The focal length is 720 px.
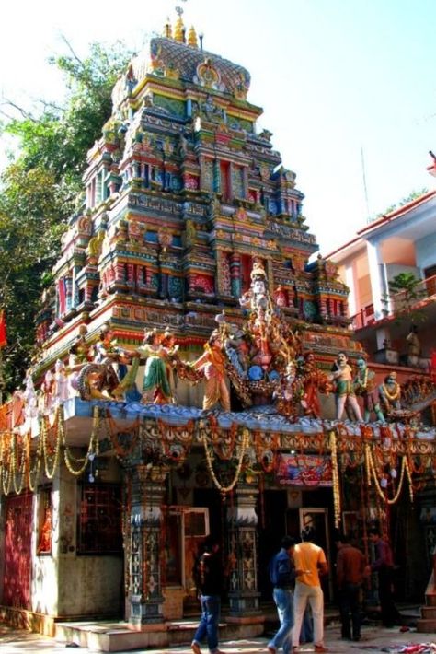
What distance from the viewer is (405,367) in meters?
23.2

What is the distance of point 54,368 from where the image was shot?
19.6m

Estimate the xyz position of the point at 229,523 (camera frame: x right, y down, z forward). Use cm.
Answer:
(22, 379, 1391)

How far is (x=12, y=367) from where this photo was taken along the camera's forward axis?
2531 cm

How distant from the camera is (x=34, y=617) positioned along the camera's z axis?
49.0ft

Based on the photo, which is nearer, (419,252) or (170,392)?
(170,392)

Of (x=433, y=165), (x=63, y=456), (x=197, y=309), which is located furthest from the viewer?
(x=433, y=165)

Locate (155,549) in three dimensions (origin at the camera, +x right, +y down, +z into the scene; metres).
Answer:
(-1.08, 3.86, 12.51)

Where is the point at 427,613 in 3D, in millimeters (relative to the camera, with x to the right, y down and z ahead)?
(3740, 5121, 12875)

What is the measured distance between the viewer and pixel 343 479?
654 inches

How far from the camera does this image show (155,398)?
45.6ft

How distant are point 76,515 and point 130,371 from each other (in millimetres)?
3310

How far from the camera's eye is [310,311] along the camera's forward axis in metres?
20.5

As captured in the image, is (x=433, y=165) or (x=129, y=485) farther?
(x=433, y=165)

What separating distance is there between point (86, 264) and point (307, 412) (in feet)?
25.2

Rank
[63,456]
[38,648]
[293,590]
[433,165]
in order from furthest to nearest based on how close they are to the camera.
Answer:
[433,165]
[63,456]
[38,648]
[293,590]

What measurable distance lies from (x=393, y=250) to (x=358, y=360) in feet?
43.4

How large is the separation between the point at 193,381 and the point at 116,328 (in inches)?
106

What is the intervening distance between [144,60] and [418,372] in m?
12.8

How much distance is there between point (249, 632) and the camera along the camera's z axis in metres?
12.9

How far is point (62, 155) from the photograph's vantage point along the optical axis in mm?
28391

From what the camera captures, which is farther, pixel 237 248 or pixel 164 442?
pixel 237 248

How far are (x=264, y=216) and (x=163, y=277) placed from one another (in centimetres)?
397
